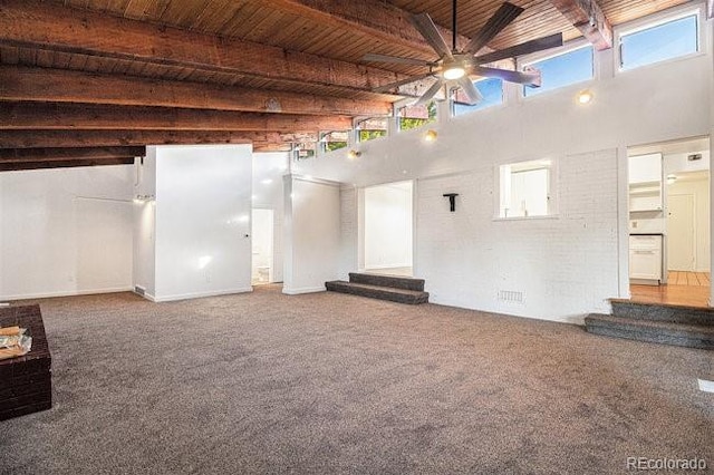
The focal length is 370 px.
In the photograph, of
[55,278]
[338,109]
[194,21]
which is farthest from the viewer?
[55,278]

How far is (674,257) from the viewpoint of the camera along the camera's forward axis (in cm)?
781

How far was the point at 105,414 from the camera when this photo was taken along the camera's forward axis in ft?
8.14

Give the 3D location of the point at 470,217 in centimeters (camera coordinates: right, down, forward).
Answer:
(194, -33, 625)

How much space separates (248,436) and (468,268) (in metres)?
4.87

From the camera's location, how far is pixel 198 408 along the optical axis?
2.56 meters

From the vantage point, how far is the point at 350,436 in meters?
2.18

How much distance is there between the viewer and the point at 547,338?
172 inches

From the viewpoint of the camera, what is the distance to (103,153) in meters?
7.75

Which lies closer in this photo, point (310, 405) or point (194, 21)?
point (310, 405)

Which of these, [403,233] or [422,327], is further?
[403,233]

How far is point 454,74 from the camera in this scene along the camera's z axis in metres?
3.53

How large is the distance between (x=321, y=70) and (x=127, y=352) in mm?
3992

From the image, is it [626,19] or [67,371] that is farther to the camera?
[626,19]

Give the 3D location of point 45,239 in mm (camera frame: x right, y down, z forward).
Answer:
(-6715, 36, 7867)

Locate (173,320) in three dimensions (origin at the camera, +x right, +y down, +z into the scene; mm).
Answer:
(-2722, 1233, 5418)

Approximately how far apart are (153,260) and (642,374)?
7.66 meters

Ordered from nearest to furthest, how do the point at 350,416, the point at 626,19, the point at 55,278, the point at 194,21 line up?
the point at 350,416, the point at 194,21, the point at 626,19, the point at 55,278

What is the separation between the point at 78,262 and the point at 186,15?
7.22m

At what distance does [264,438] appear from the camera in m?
2.15

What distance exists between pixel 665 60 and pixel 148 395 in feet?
21.4

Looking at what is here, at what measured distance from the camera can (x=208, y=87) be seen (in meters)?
5.02

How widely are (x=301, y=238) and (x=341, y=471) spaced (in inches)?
257
